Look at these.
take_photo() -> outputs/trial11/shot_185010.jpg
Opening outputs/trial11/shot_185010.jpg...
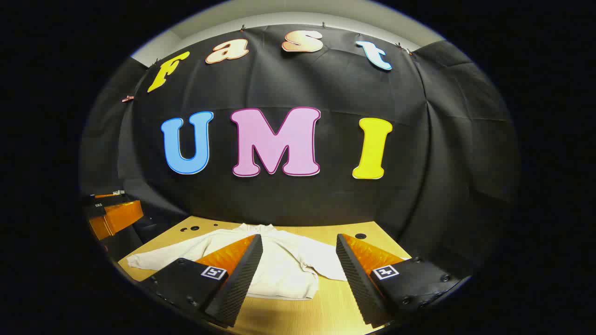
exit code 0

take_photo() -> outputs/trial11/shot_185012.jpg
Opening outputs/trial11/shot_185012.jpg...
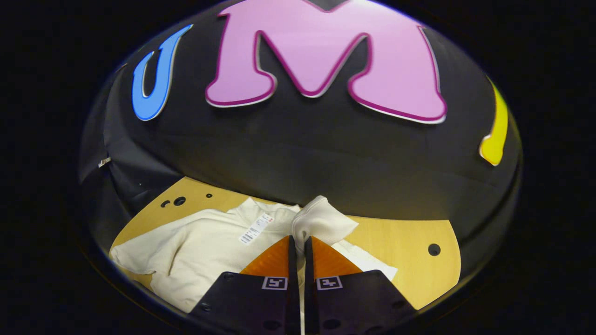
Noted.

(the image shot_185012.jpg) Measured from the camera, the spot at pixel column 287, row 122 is 22.8 centimeters away.
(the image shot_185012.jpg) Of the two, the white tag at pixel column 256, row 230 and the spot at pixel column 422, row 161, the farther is the white tag at pixel column 256, row 230.
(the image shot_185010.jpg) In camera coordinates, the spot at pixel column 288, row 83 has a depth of 52.4 centimeters.
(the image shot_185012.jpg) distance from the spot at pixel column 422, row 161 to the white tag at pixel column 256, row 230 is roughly 39.8 centimeters
